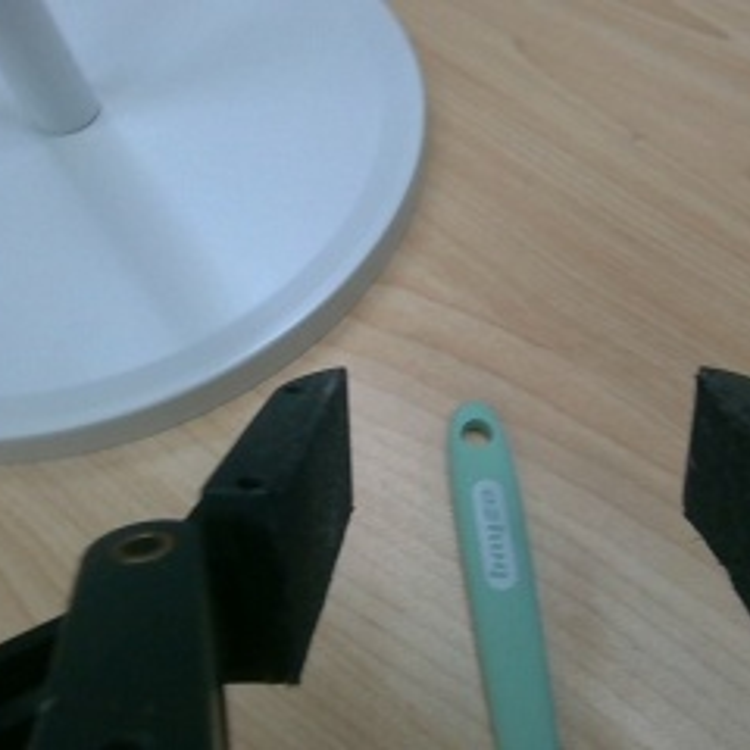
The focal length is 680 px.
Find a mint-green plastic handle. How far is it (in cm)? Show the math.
Position in the image: (492, 535)
Opposite edges: (465, 583), (533, 572)
Span in pixels = √((533 - 465)² + (583 - 572)²) = 69 px
Physical span ≈ 1.4 cm
Distance from the camera = focal length × physical span / span in pixels = 680 × 1.4 / 69 = 13.8 cm
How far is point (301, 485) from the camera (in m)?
0.08
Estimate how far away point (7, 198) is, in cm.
18.3
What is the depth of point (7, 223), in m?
0.18
